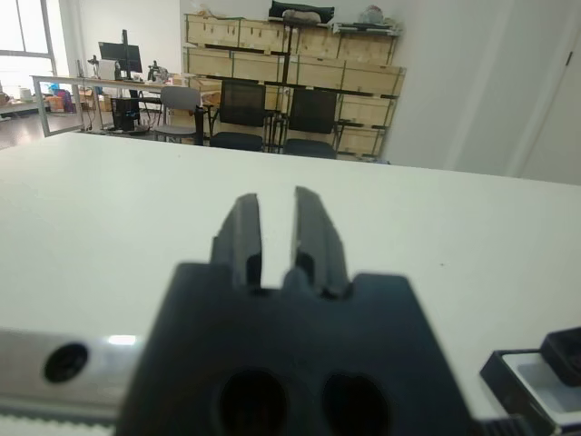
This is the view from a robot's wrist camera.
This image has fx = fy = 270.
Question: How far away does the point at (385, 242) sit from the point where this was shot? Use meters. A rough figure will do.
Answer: 0.31 m

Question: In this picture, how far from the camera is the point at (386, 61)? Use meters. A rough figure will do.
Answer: 2.56 m

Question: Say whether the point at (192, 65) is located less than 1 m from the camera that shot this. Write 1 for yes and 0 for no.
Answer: 0

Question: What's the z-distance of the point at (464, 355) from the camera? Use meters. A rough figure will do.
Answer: 0.18 m

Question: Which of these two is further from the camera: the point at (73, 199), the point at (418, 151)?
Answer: the point at (418, 151)

